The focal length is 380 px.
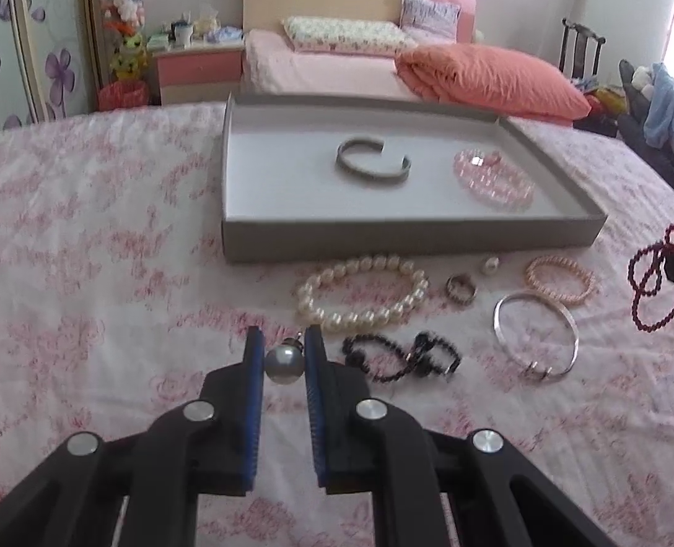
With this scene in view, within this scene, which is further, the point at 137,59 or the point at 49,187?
the point at 137,59

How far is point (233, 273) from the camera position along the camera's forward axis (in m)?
0.23

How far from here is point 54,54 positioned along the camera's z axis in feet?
3.63

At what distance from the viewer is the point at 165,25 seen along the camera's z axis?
164.6 centimetres

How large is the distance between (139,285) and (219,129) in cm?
21.3

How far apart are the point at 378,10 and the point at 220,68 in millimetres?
1028

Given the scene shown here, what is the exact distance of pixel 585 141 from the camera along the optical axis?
1.724 feet

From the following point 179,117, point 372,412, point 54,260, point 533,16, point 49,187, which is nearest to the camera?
point 372,412

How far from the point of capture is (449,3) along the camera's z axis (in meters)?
1.90

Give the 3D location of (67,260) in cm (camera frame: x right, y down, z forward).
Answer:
(-17.9, -0.6, 20.8)

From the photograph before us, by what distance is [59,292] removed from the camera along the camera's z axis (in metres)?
0.19

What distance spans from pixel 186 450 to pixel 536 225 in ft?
0.90

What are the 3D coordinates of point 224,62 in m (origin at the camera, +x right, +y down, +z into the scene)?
(-0.537, -1.053, 1.630)

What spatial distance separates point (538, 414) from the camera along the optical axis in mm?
186

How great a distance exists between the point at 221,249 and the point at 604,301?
0.30 metres

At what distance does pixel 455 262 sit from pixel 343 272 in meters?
0.08

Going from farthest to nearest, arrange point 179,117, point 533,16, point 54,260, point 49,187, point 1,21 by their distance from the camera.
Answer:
point 533,16, point 1,21, point 179,117, point 49,187, point 54,260

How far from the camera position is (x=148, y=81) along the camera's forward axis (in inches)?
65.80

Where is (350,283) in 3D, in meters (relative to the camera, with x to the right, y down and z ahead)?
(0.008, 0.006, 0.235)

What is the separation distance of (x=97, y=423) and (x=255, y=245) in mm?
134

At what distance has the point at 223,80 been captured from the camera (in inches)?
66.68

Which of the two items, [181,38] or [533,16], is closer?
[181,38]

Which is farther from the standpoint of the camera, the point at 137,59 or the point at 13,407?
the point at 137,59
